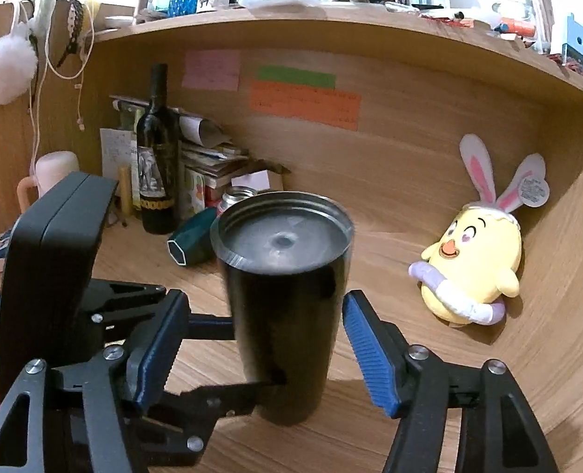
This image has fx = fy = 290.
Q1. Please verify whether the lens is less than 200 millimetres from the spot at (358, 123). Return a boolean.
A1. false

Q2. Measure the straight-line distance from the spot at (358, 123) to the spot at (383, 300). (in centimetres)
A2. 29.0 centimetres

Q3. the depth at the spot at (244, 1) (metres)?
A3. The depth is 0.214 metres.

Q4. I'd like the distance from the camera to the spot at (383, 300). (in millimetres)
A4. Its depth is about 417 millimetres.

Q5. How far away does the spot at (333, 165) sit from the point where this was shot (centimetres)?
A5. Estimated at 49.8 centimetres.

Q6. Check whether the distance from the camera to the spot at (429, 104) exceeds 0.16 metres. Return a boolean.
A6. true

